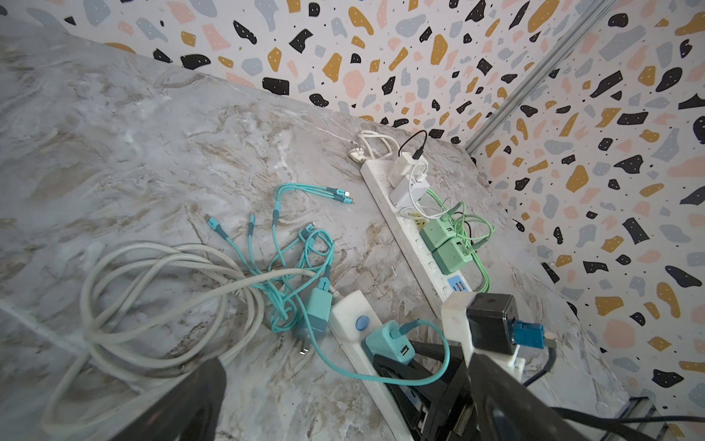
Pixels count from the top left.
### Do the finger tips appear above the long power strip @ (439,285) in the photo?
No.

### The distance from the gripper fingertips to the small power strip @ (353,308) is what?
Roughly 20.9 cm.

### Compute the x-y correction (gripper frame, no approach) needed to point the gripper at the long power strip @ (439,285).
14.2 cm right; 16.0 cm down.

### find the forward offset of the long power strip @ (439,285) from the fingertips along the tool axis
Roughly 24.4 cm.

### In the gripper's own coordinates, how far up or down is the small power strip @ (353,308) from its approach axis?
12.9 cm down.

